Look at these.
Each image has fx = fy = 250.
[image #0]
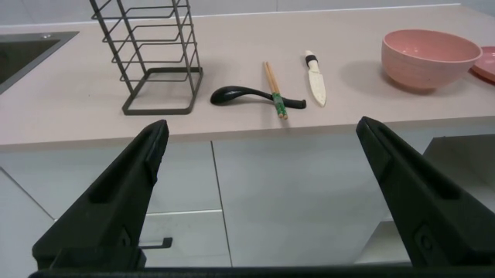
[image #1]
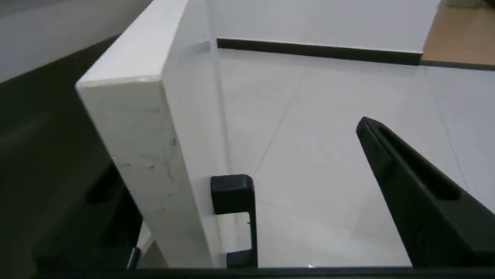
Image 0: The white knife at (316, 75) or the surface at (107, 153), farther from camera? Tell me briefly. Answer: Farther: the white knife at (316, 75)
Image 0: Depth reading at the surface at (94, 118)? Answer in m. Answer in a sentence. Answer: The camera is 0.423 metres from the surface at (94, 118).
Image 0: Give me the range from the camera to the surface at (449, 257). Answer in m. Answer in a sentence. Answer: The surface at (449, 257) sits about 0.070 metres away.
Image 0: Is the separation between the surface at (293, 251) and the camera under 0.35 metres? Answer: No.
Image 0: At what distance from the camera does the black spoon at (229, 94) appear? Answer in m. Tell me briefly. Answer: Approximately 0.428 metres.
